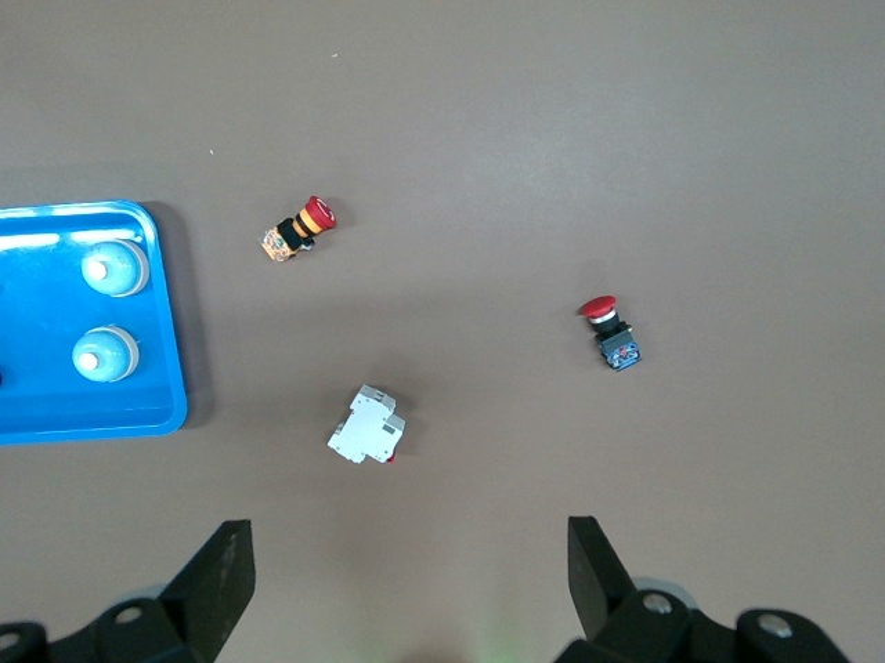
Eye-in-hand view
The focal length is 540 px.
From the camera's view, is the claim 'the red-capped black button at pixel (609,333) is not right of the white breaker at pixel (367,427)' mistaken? yes
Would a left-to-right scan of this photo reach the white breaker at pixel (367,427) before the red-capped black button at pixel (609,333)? yes
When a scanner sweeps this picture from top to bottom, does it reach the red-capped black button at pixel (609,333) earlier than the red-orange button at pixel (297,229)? no
